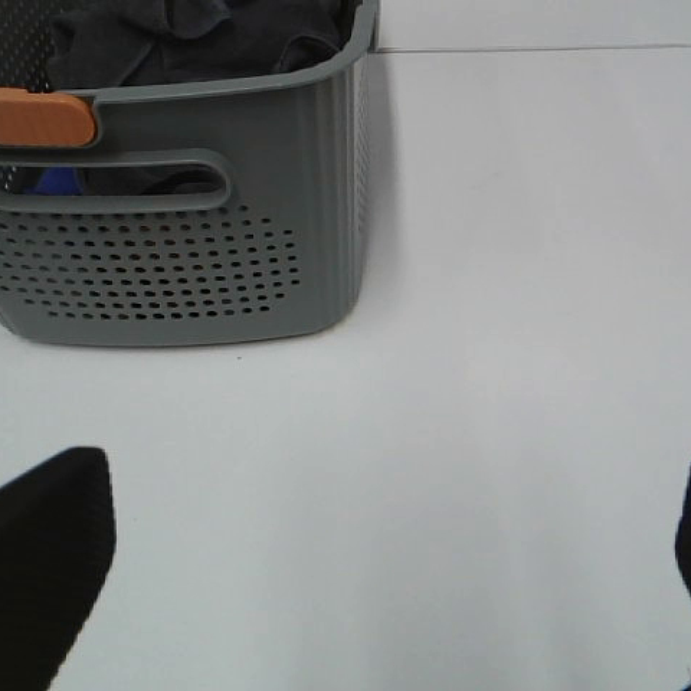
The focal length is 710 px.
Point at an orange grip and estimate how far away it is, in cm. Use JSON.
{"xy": [17, 117], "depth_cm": 30.6}
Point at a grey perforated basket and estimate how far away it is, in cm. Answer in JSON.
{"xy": [177, 245], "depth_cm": 38.0}
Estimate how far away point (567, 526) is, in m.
0.376
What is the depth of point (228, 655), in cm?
33.8
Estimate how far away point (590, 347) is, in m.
0.450
